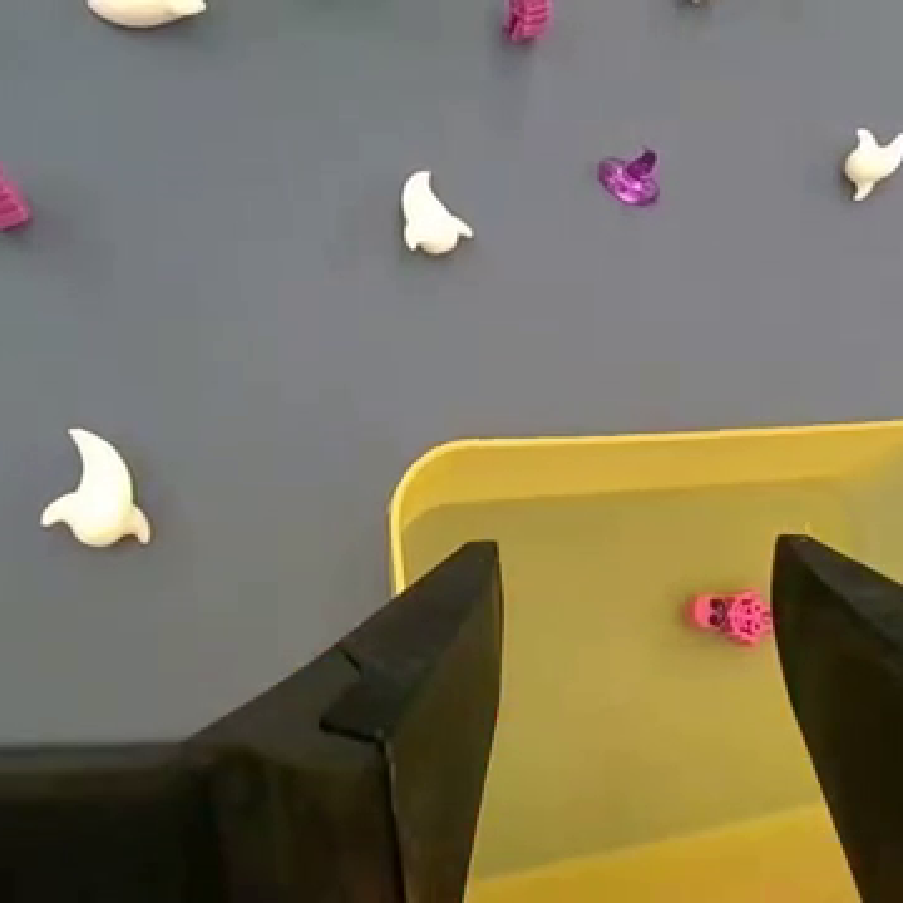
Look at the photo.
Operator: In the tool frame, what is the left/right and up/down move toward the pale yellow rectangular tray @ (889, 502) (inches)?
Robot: 4.1 right, 2.4 down
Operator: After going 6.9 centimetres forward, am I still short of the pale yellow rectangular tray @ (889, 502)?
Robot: Yes.
